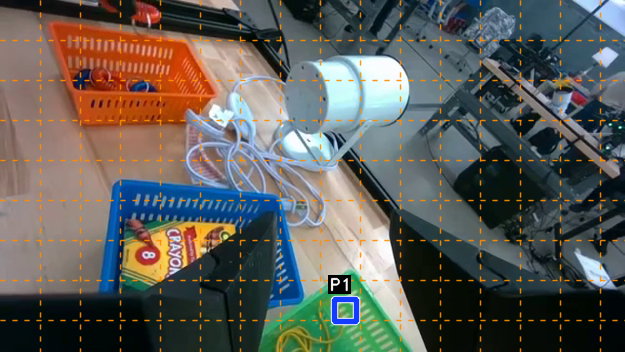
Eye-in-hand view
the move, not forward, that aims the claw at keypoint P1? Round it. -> right by 1 inch / down by 8 inches
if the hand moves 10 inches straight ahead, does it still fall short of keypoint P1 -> no
